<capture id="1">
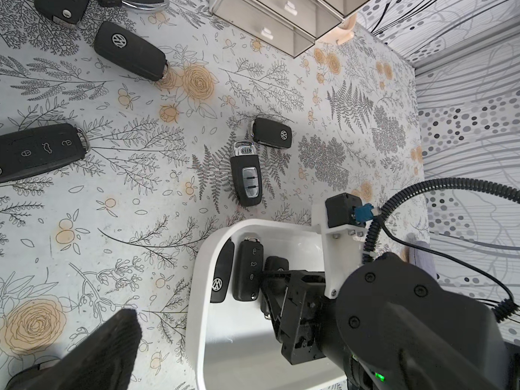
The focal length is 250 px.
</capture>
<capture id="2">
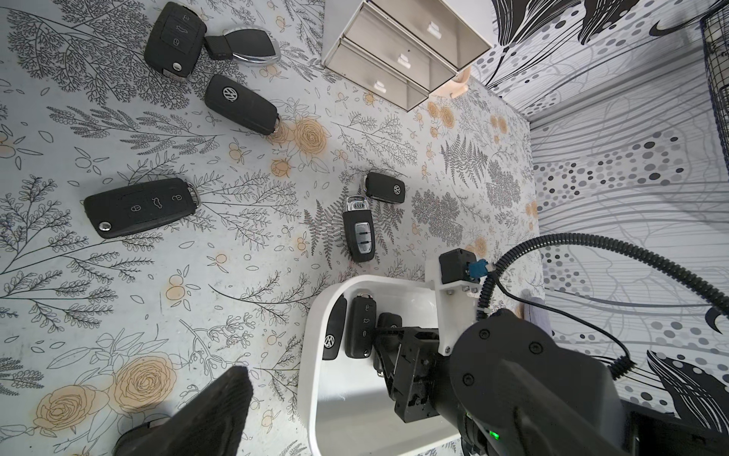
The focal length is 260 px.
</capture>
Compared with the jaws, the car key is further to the left in the image.
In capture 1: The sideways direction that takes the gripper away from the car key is right.
